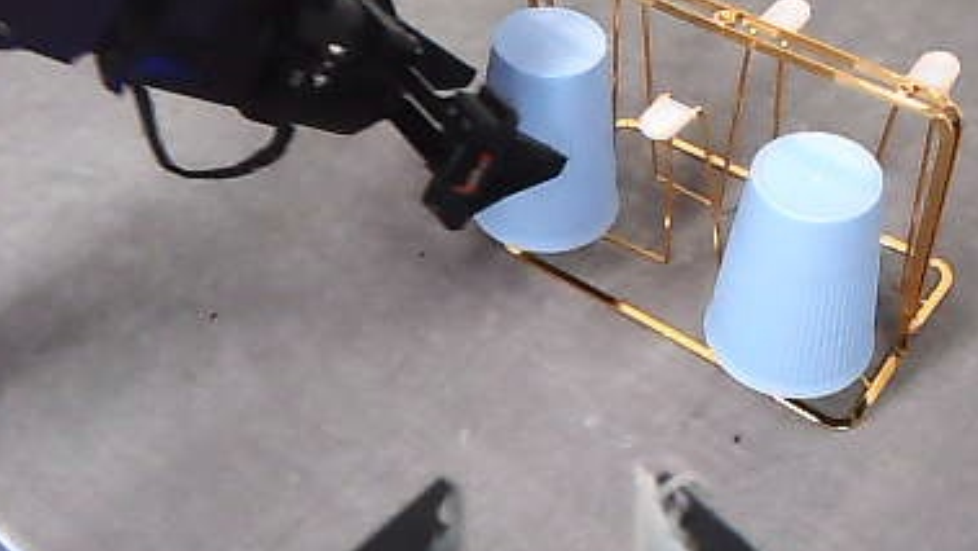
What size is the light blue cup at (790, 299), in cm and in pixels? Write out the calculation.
True size: about 12.2 cm
Opposite edges: (784, 394), (803, 133)
Apparent size = sqrt((803 - 784)^2 + (394 - 133)^2) = 262 px
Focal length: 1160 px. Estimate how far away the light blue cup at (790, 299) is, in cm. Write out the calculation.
Distance = focal length * true size / apparent size = 1160 * 12.2 / 262 = 54.0 cm
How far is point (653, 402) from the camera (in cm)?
59.7
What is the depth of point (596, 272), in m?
0.651
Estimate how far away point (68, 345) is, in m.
0.640
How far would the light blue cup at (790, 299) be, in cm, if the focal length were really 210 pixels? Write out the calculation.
Distance = focal length * true size / apparent size = 210 * 12.2 / 262 = 9.8 cm
